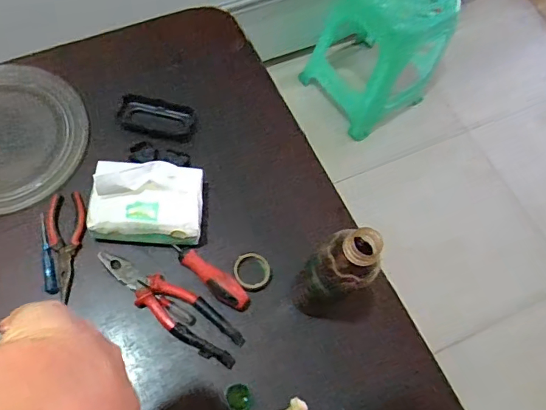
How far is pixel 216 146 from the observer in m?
0.699

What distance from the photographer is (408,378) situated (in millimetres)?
602

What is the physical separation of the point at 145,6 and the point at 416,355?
0.963 m

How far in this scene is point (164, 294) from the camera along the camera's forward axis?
559 millimetres

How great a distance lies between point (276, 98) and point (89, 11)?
0.624 metres

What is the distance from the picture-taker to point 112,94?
688mm

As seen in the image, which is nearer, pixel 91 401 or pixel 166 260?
pixel 91 401

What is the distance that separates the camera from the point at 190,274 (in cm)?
60.0

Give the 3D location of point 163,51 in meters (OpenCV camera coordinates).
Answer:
(-0.183, -0.255, 0.746)

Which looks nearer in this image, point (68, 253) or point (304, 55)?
point (68, 253)

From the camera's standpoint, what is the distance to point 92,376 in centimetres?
16.2

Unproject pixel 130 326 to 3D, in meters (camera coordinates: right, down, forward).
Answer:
(-0.180, 0.153, 0.559)

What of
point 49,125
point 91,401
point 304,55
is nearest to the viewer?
point 91,401

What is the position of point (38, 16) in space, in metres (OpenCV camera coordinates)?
(-0.558, -0.449, 1.033)

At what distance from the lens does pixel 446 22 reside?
141.8 centimetres

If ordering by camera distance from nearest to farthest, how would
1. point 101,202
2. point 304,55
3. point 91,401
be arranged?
point 91,401 → point 101,202 → point 304,55

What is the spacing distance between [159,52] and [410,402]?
2.080ft

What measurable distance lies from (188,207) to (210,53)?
0.993ft

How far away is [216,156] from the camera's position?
69.5 cm

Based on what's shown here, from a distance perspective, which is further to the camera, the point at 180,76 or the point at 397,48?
the point at 397,48

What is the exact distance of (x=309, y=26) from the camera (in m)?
1.550

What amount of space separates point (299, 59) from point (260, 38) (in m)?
0.157

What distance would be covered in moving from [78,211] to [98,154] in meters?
0.094
